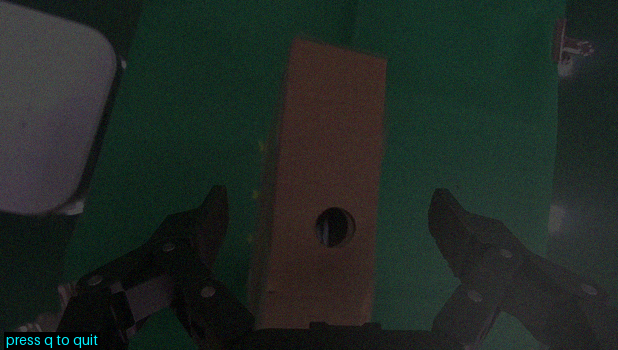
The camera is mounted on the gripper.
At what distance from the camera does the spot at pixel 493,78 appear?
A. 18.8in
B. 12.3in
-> A
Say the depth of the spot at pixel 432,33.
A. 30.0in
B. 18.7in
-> B
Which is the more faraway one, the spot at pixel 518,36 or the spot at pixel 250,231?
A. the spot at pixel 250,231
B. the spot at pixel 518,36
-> B
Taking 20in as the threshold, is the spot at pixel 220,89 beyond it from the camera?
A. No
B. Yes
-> A
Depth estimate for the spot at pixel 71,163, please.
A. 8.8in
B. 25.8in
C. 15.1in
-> C
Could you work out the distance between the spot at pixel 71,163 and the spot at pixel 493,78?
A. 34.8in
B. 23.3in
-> B
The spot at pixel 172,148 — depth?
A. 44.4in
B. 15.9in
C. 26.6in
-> B
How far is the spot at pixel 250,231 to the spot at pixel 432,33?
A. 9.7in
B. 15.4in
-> B
